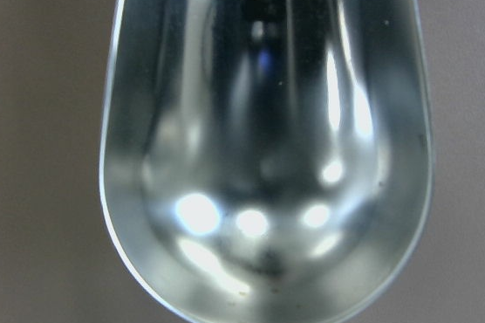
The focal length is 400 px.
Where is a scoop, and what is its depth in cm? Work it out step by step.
Pixel: (265, 155)
Endpoints: (102, 140), (430, 140)
Size in the image = 430 - 102 = 328 px
Real size ~ 14.0 cm
Distance from the camera = focal length * real size / size in the image = 400 * 14.0 / 328 = 17.1 cm
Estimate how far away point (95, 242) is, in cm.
19.3
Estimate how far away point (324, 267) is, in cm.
16.5
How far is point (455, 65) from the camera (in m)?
0.170
